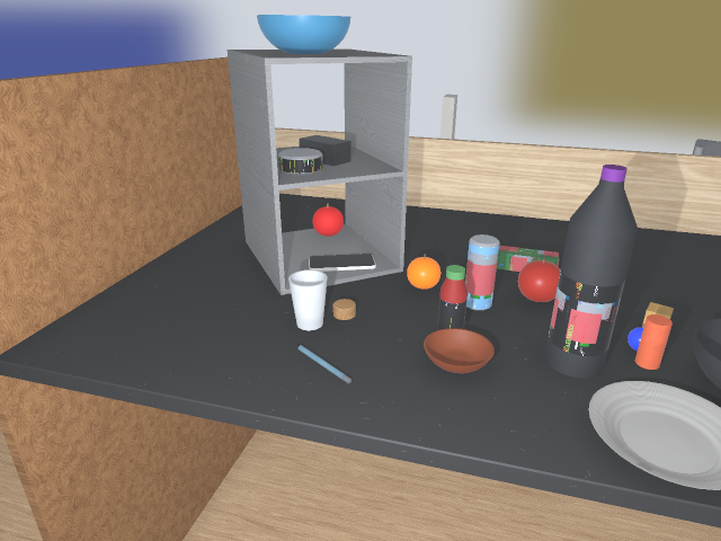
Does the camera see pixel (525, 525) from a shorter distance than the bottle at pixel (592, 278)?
No
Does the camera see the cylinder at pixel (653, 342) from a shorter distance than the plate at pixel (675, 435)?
No
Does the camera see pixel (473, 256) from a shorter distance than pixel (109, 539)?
Yes
